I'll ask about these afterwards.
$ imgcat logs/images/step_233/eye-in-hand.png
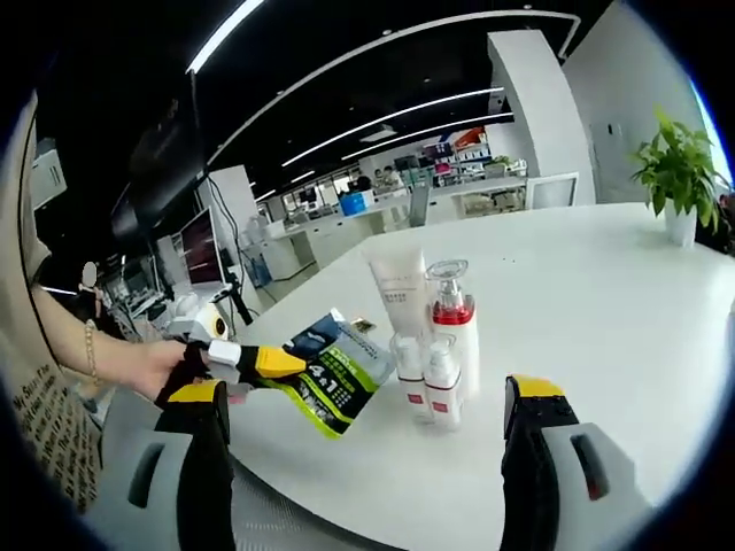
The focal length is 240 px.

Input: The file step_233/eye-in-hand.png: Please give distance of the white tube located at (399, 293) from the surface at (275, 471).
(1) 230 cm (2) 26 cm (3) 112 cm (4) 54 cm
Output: 2
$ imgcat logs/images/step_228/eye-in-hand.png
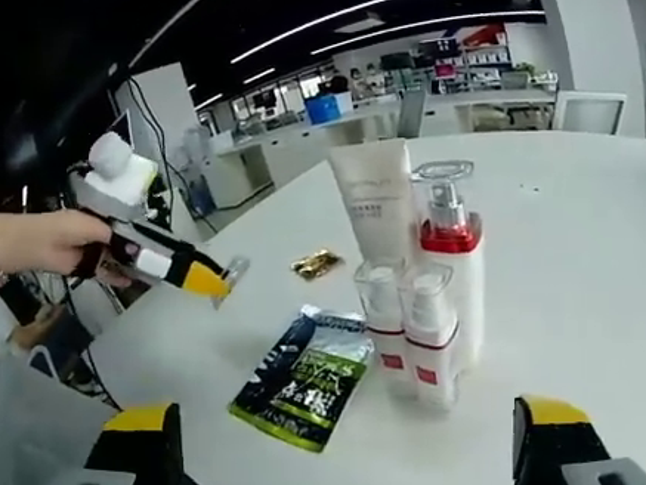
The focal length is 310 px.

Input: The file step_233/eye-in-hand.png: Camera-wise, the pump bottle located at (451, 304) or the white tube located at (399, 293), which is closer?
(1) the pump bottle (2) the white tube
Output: 1
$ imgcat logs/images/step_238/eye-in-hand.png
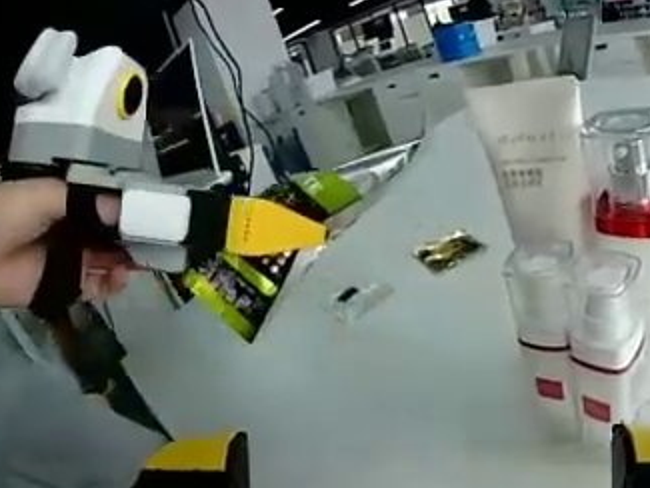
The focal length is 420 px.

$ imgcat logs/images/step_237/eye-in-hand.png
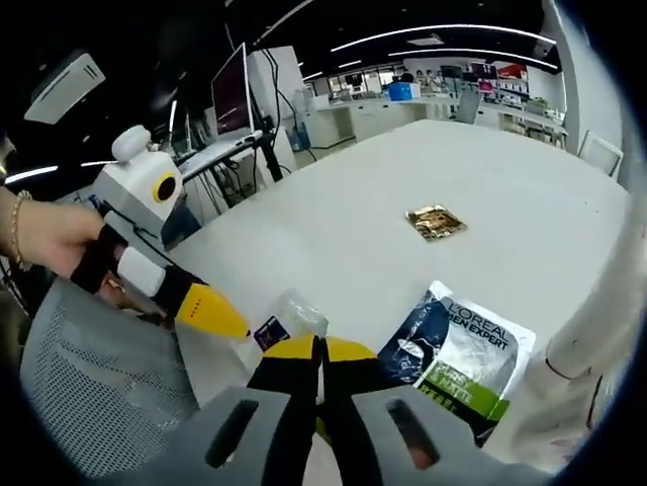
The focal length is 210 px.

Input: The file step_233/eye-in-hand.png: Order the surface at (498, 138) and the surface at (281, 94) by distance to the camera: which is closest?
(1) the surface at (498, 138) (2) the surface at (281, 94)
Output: 2
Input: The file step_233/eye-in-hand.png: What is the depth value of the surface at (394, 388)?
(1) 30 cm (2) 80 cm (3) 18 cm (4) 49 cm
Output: 1
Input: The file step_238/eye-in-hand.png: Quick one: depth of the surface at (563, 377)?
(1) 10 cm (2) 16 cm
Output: 2
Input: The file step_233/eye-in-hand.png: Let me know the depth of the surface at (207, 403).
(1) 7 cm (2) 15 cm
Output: 1
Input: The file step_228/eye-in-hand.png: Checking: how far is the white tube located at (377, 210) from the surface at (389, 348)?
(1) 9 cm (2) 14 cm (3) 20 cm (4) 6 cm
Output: 1
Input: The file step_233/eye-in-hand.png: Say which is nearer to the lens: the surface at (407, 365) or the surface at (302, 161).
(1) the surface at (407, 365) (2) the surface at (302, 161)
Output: 1
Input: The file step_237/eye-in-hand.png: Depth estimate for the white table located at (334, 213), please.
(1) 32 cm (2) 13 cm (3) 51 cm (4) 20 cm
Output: 1
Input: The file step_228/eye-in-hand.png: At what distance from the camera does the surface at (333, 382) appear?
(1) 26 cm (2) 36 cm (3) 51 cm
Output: 1
